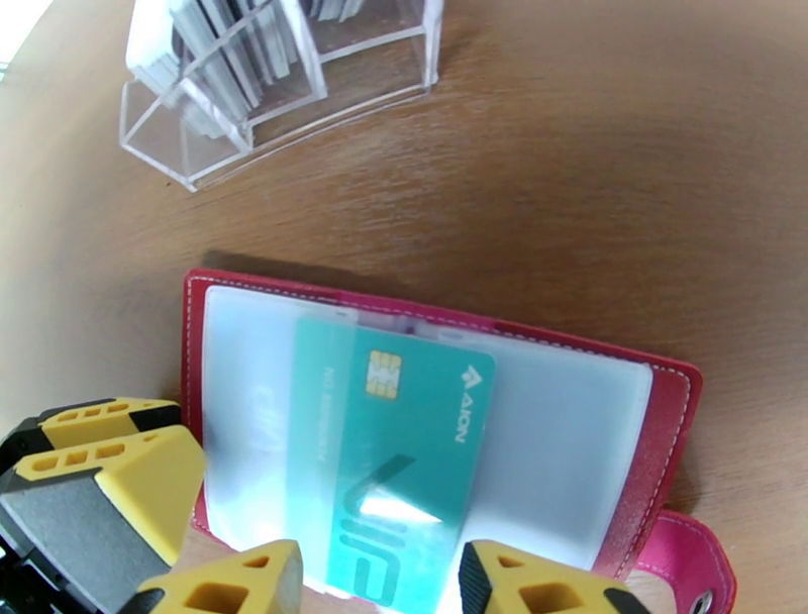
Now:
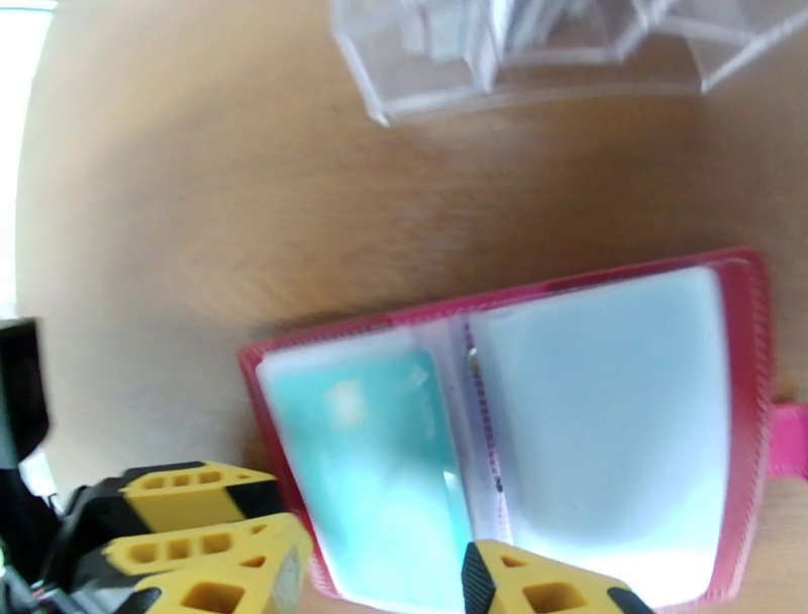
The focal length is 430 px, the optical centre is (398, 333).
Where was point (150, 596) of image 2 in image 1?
on the gripper
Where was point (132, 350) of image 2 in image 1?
[61, 387]
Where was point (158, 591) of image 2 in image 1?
on the gripper
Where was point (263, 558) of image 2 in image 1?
on the gripper
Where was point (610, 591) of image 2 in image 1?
on the gripper
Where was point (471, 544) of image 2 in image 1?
on the gripper
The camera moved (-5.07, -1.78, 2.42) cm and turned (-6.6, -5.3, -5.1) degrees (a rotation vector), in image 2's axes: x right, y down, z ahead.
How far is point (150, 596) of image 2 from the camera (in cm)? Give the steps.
In image 1: it moves with the camera, so can't triangulate
Depth by eye ≈ 5.5 cm
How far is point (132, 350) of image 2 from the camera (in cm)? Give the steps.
In image 1: (61, 387)
Lens distortion: too large to triangulate
Depth by eye ≈ 19.4 cm
